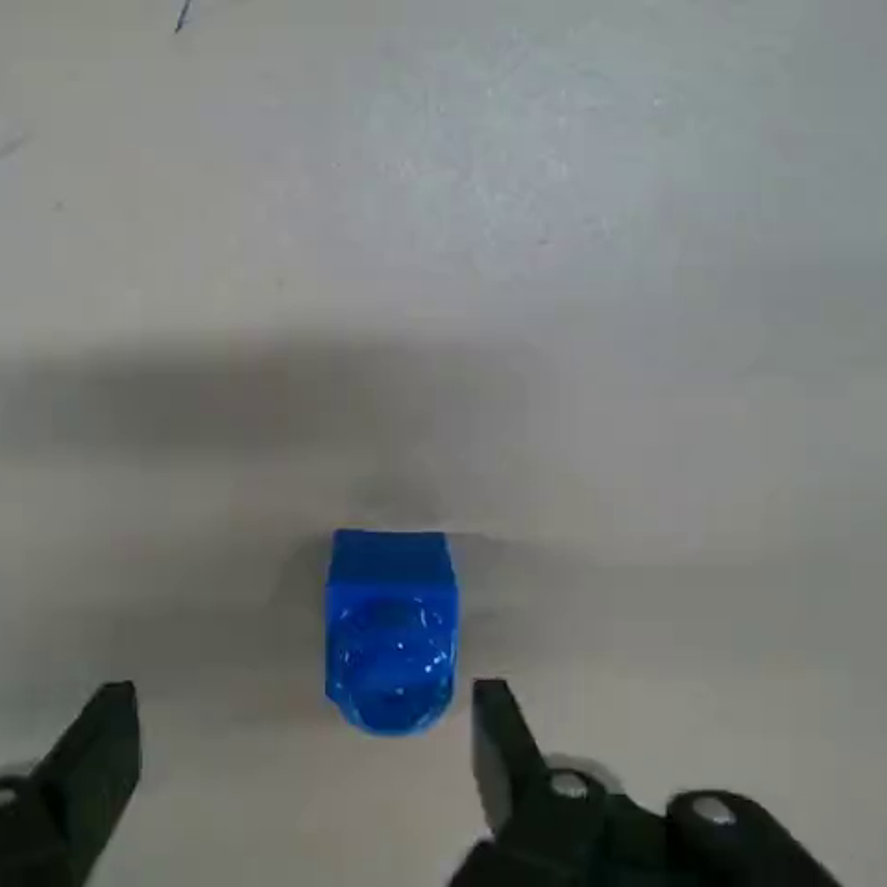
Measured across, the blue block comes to 30mm.
